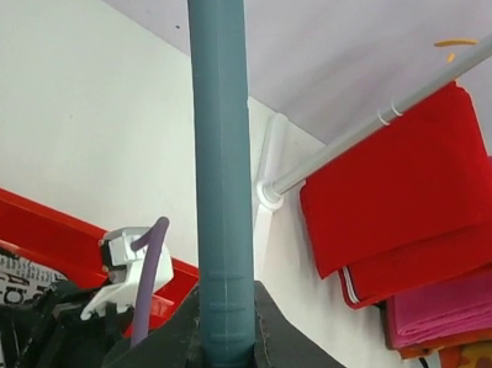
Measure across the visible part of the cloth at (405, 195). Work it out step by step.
Physical size ≈ 28.4 cm
Edges: (307, 226), (491, 168)
Size in the image = √((491 - 307)² + (226 - 168)²) = 193 px
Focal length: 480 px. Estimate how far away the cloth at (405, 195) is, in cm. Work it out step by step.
Distance = focal length · physical size / size in the image = 480 · 28.4 / 193 = 70.6 cm
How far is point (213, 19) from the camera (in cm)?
9.3
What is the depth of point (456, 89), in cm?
64.2
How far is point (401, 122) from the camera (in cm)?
67.5
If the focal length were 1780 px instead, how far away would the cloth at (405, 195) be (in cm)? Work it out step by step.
Distance = focal length · physical size / size in the image = 1780 · 28.4 / 193 = 261.9 cm
